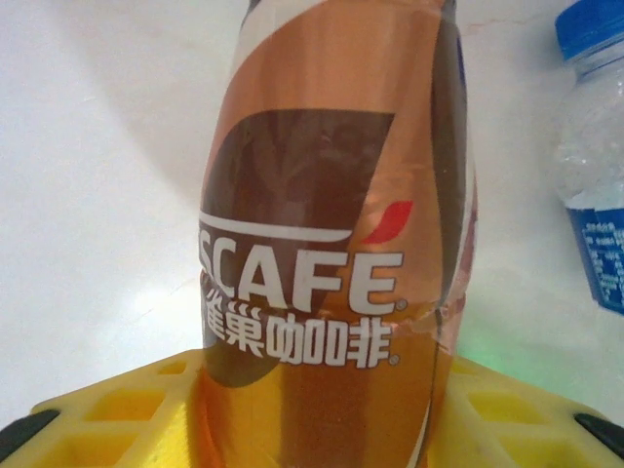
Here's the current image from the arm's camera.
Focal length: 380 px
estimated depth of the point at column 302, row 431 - 6.1 centimetres
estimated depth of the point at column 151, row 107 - 17.6 centimetres
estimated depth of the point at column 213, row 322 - 6.9 centimetres
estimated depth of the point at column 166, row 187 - 18.3 centimetres
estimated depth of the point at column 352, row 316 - 5.9 centimetres
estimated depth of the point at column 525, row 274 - 18.0 centimetres
